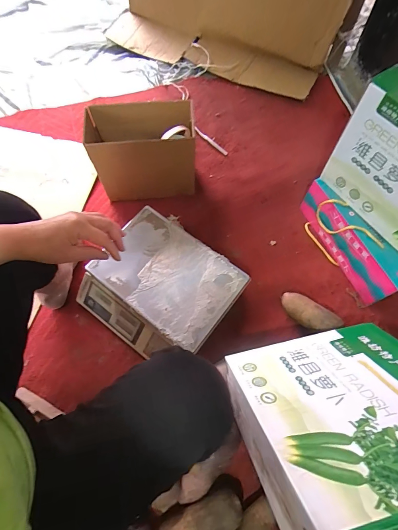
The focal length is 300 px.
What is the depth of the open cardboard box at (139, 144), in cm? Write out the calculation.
Edges: (82, 143), (195, 143)
Actual span ~ 31.5 cm
Span in the image = 195 - 82 = 113 px
Depth = focal length * actual span / span in the image = 300 * 31.5 / 113 = 83.6 cm
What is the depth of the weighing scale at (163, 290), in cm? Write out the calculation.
Edges: (85, 265), (198, 351)
Actual span ~ 35.7 cm
Span in the image = sqrt((198 - 85)**2 + (351 - 265)**2) = 142 px
Depth = focal length * actual span / span in the image = 300 * 35.7 / 142 = 75.4 cm
